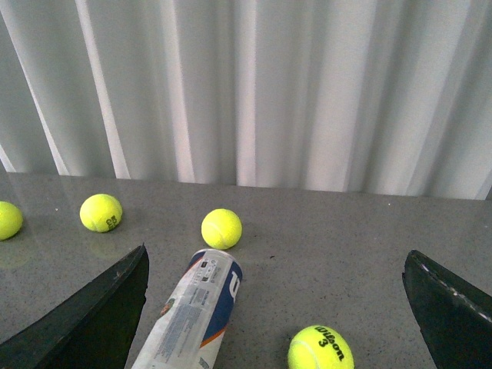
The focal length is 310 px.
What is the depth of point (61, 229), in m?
0.573
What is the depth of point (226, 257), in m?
0.387
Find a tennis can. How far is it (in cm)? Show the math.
Position in the image: (196, 311)
Edges: (165, 303), (224, 334)
Size in the image = √((224 - 165)² + (334 - 303)²) = 67 px
True size ≈ 7.2 cm
Distance = focal length × true size / size in the image = 310 × 7.2 / 67 = 33.3 cm
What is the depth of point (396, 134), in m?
0.645
